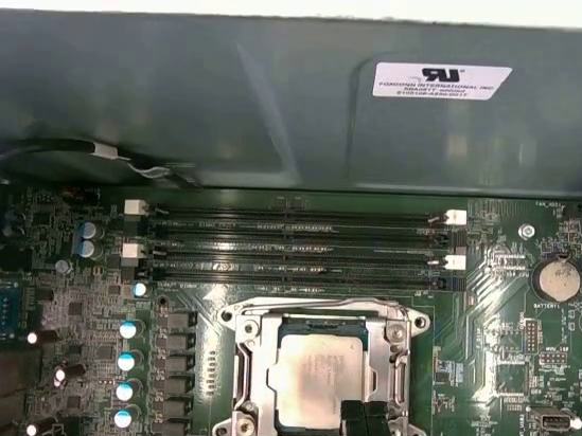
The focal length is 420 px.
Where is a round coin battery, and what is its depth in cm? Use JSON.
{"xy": [553, 279], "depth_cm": 20.0}
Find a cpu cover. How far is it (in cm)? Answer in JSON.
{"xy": [398, 361], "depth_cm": 19.8}
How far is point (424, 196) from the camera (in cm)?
20.6
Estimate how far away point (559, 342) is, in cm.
20.5
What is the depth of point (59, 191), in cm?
20.7
